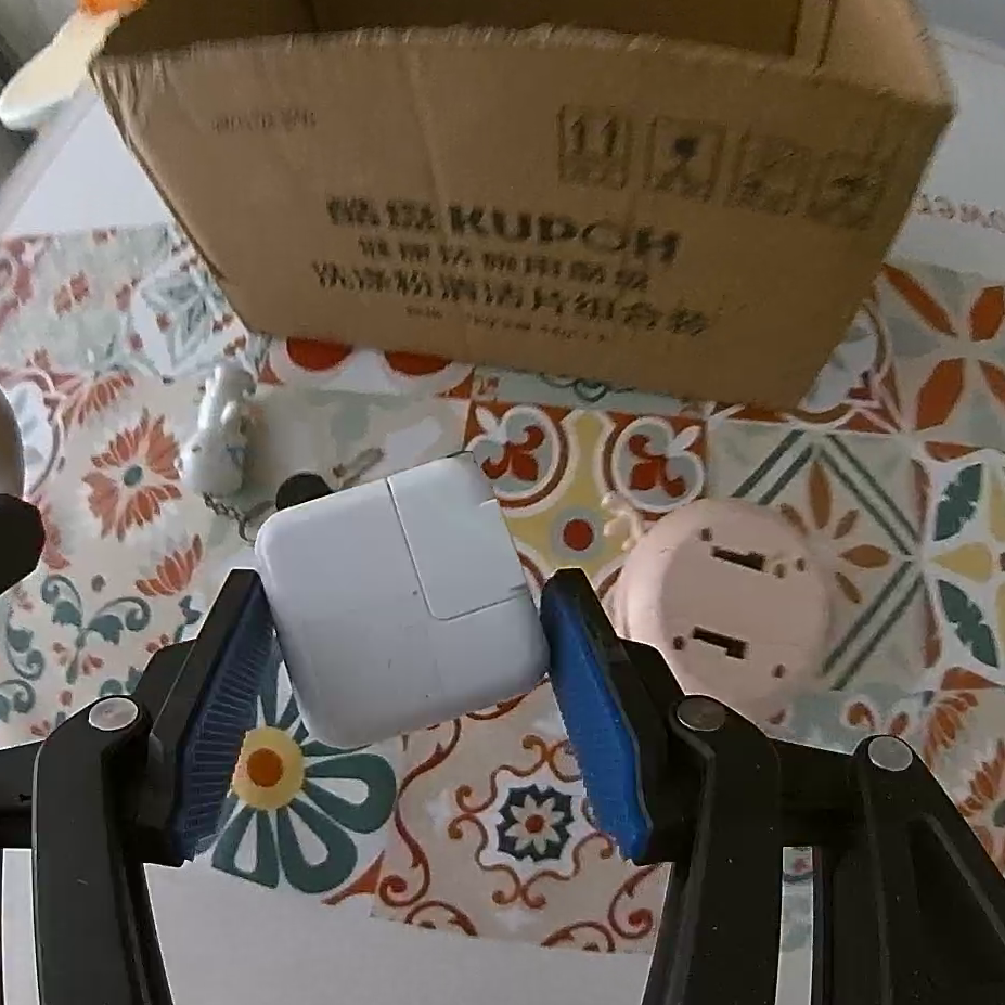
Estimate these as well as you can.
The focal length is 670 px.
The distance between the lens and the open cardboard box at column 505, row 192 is 16.9 centimeters.
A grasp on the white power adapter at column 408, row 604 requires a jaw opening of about 4.0 centimeters.
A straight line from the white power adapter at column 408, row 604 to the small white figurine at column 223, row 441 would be 16.0 centimeters long.
